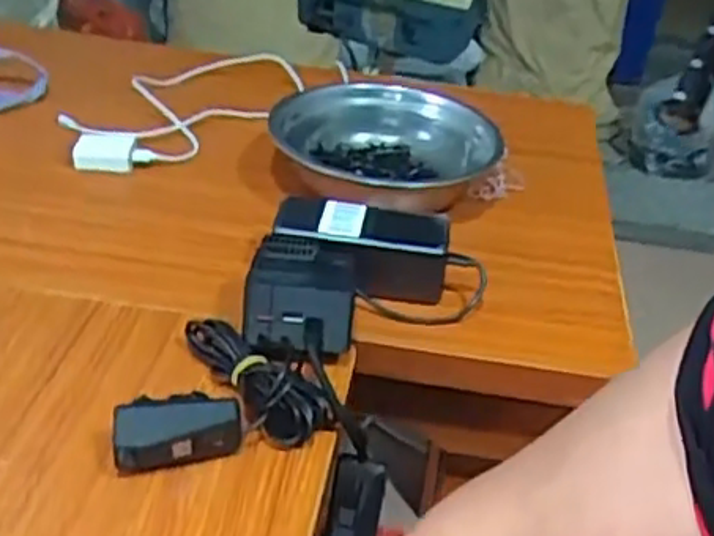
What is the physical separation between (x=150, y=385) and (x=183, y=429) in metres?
0.08

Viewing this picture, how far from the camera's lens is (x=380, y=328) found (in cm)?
63.0

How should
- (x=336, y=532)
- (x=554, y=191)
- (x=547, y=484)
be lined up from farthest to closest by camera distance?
(x=554, y=191) > (x=336, y=532) > (x=547, y=484)

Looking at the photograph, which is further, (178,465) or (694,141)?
(694,141)

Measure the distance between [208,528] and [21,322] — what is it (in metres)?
0.23

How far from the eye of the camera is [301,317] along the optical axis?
1.870ft

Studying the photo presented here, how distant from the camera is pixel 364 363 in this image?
2.048 feet

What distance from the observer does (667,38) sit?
271.0cm

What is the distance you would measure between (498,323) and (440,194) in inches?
5.33

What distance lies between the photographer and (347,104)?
854 millimetres

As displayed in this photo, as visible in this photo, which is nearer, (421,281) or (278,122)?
(421,281)

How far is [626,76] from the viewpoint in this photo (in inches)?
103.18

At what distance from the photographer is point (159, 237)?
27.93 inches

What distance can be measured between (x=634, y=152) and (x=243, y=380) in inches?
73.39

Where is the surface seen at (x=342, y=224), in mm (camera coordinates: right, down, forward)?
(-10, -31, 649)

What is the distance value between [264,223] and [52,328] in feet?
0.63

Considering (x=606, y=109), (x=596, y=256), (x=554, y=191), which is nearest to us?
(x=596, y=256)

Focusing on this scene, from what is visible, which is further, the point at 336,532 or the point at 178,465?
the point at 336,532

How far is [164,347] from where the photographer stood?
595mm

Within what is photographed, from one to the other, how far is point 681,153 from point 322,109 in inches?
60.21

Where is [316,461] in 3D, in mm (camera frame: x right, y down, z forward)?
(-24, 112, 521)

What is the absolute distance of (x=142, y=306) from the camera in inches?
24.60

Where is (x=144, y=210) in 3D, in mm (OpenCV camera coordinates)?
(-172, -47, 728)
